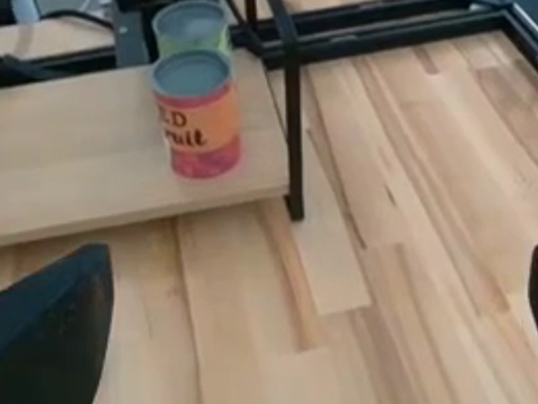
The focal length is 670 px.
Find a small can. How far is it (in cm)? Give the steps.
Position in the image: (193, 73)
Edge pixels: (187, 50), (209, 177)
Span in pixels = √((209 − 187)² + (177 − 50)²) = 129 px
Physical span ≈ 10.2 cm
Distance from the camera = focal length × physical span ÷ span in pixels = 670 × 10.2 ÷ 129 = 53.0 cm
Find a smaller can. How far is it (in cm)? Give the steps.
Position in the image: (187, 21)
Edge pixels: (154, 30), (226, 25)
Span in pixels = √((226 − 154)² + (30 − 25)²) = 72 px
Physical span ≈ 6.1 cm
Distance from the camera = focal length × physical span ÷ span in pixels = 670 × 6.1 ÷ 72 = 56.8 cm
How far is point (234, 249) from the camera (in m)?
0.554
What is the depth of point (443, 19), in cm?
75.9
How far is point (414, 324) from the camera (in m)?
0.493
